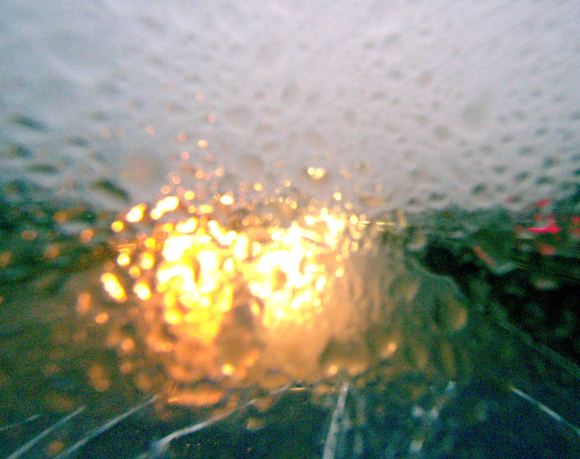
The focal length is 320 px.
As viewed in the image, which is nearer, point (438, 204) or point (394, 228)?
point (394, 228)

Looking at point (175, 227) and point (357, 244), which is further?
point (175, 227)

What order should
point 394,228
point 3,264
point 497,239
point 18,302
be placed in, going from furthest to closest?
point 394,228 > point 3,264 > point 18,302 > point 497,239

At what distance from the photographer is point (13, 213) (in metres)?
67.6

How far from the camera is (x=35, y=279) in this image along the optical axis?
1214 cm

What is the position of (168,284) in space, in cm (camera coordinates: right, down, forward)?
(-333, 157, 996)

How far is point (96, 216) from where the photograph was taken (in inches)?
3459

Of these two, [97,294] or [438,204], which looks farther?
[438,204]

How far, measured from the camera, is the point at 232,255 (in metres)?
17.8

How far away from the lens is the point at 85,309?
7.55m

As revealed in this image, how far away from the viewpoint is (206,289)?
8.82 metres

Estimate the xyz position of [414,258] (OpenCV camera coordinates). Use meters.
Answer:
(5.06, 1.16, 11.93)

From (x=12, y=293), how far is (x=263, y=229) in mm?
36309

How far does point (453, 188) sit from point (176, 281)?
46146mm

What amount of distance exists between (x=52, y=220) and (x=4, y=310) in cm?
8372

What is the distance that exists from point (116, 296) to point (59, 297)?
1.52 meters

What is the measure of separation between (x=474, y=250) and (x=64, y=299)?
1097 centimetres

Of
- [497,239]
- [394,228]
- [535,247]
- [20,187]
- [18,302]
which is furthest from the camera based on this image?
[20,187]

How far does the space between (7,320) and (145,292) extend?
245 centimetres

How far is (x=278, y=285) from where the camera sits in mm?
8749

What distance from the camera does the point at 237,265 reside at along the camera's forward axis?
1314 centimetres

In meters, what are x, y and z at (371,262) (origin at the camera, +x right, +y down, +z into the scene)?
(3.08, 1.19, 11.20)

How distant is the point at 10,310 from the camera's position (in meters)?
7.89
